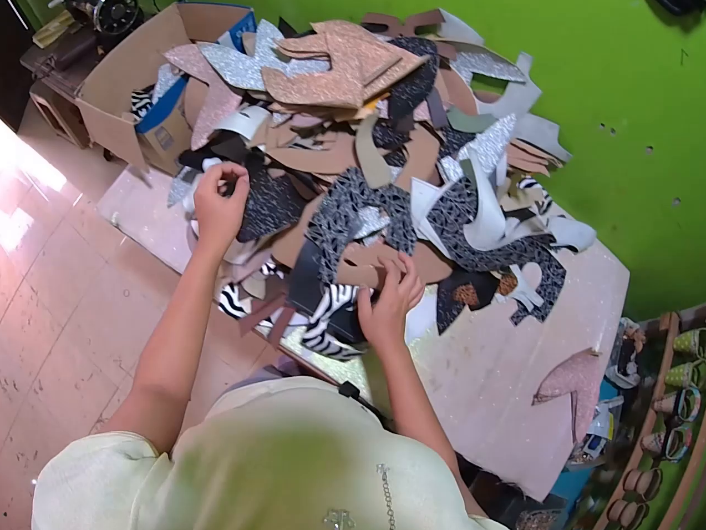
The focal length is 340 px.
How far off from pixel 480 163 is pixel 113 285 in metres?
1.437

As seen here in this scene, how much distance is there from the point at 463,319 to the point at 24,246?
77.20 inches

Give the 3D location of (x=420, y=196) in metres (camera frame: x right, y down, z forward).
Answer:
(0.113, -0.110, 0.550)

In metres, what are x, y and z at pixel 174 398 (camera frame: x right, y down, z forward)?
(-0.190, 0.152, 0.319)

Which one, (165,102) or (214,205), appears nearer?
(214,205)

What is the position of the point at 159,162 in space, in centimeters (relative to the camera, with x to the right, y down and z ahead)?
(-36.1, -19.2, 54.9)

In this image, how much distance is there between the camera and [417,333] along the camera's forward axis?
1.997ft

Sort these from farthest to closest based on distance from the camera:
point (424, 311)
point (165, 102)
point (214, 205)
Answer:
point (424, 311) > point (165, 102) > point (214, 205)

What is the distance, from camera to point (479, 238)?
0.538m

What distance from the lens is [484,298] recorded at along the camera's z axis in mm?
634

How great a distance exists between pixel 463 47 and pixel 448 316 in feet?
1.644

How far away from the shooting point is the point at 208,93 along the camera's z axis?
518 millimetres

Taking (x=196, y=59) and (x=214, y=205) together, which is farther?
(x=196, y=59)

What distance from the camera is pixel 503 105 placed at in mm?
565

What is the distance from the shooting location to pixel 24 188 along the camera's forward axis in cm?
125.5

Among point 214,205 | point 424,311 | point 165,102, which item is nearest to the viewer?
point 214,205

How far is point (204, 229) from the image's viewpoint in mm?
394

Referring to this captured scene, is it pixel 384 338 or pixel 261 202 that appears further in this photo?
pixel 261 202

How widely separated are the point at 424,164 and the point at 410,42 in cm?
23.0

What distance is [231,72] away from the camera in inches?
21.18

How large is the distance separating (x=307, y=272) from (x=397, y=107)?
304 mm

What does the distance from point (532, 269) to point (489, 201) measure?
0.825 feet

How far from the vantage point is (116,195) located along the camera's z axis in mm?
586
